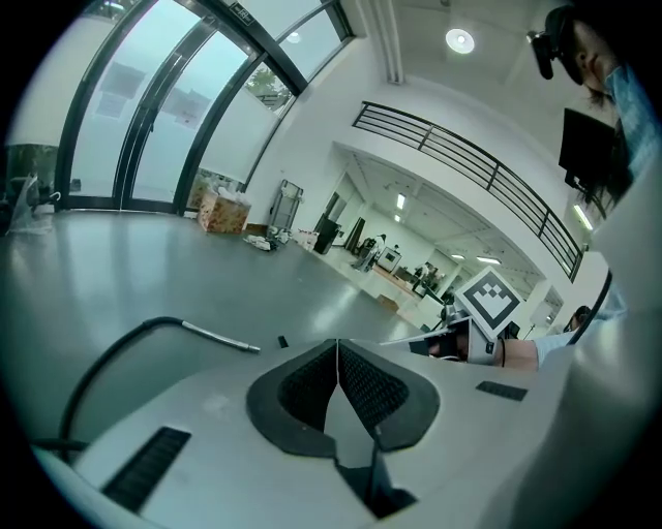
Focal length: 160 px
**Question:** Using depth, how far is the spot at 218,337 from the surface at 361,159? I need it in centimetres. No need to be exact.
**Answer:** It comes to 448cm.

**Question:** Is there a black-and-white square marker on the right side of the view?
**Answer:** Yes, a black-and-white square marker is visible on the right.

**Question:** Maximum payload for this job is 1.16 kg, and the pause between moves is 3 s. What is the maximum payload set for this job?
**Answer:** 1.16 kg

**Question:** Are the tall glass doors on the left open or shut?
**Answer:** The tall glass doors are shut.

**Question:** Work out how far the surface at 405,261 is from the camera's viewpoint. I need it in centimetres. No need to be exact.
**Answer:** The camera is 645cm from the surface at 405,261.

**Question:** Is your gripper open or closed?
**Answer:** Your gripper is closed, with its fingertips meeting.

